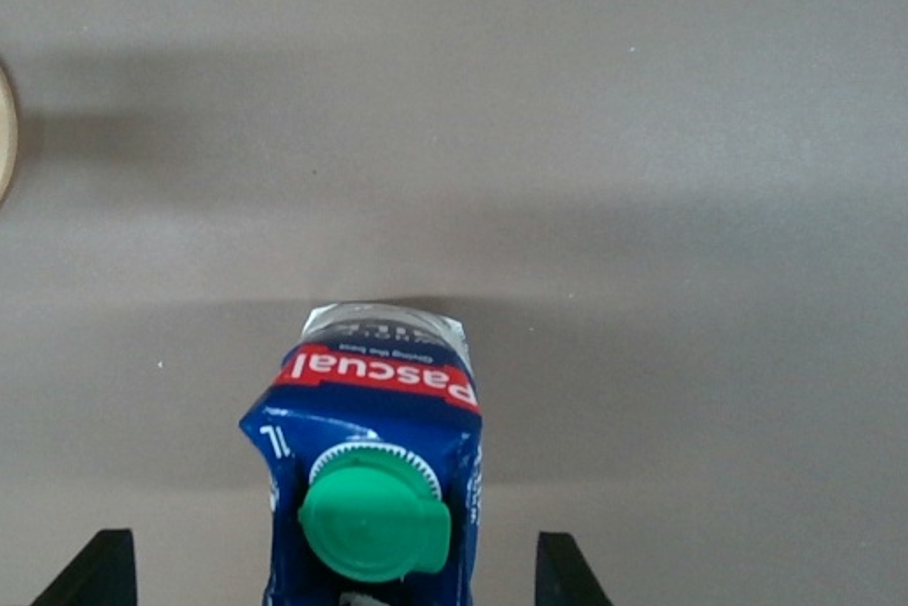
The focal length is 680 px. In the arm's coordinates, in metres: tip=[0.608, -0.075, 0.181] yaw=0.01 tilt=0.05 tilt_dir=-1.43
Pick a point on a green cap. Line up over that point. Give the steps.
Green cap: at (374, 519)
Spot straight below the gripper: (335, 572)
Offset right in the picture: about 0.010 m
Offset up in the picture: about 0.017 m
Picture right, in the arm's axes = (cos(yaw), sin(yaw)) = (cos(0.01), sin(0.01)) = (1.000, 0.010)
Picture up, in the arm's axes = (-sin(yaw), cos(yaw)) = (-0.010, 1.000)
Move = offset right * picture right + offset up * picture up = 0.010 * (1.000, 0.010) + 0.017 * (-0.010, 1.000) = (0.010, 0.017) m
Goal = tip + move = (0.608, -0.075) + (0.010, 0.017) = (0.618, -0.058) m
Length of the move = sqrt(0.010^2 + 0.017^2) = 0.01972 m
Lined up before moving (within 0.02 m)? 0.01972 < 0.02, so yes
